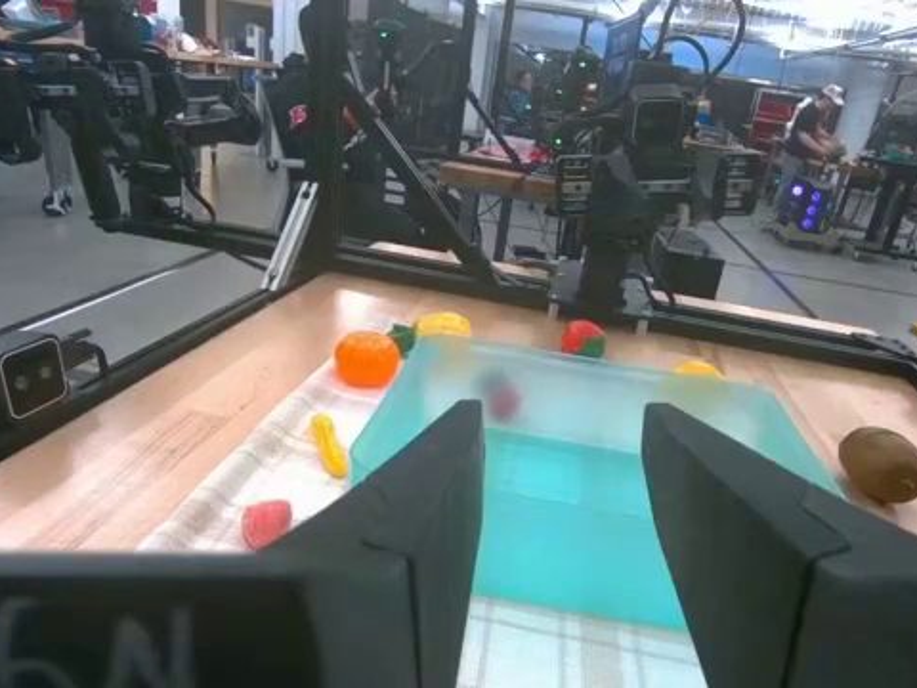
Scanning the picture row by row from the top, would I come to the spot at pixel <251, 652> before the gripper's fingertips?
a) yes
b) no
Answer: b) no
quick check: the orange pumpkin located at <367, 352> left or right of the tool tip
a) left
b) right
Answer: a) left
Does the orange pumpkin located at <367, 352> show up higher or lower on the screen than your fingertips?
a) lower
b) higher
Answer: b) higher
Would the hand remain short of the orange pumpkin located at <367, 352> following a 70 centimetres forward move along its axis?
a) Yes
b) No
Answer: b) No
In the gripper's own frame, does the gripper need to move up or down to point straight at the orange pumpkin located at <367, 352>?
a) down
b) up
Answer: a) down
